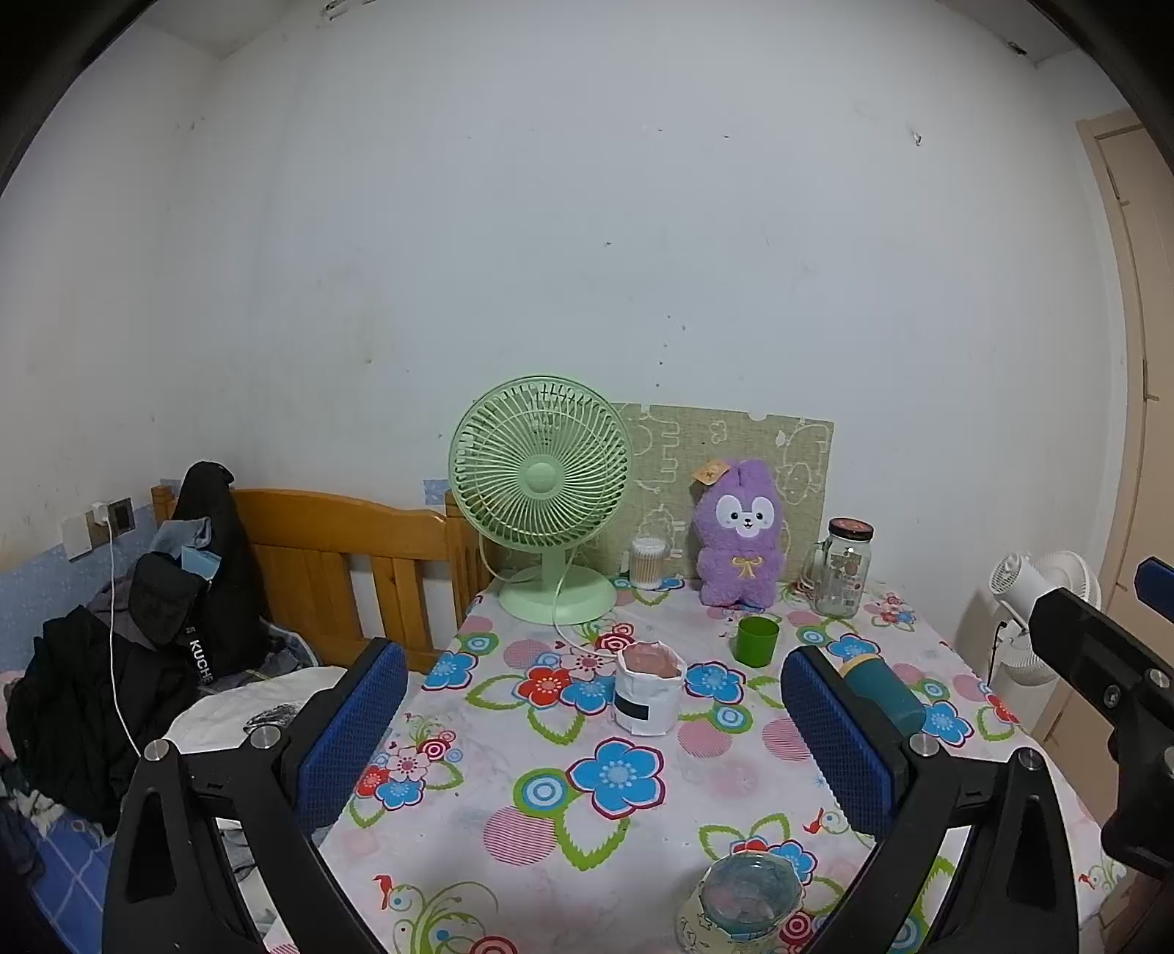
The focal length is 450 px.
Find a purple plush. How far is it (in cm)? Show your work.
Location: (739, 511)
Opposite edges: (735, 464), (742, 602)
Apparent span = sqrt((742 - 735)^2 + (602 - 464)^2) = 138 px
Actual span ≈ 21.4 cm
Depth = focal length * actual span / apparent span = 450 * 21.4 / 138 = 69.8 cm
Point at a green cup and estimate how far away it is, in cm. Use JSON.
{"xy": [756, 637], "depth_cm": 49.2}
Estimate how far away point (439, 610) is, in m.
0.800
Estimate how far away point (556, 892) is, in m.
0.230
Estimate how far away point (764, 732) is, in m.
0.390
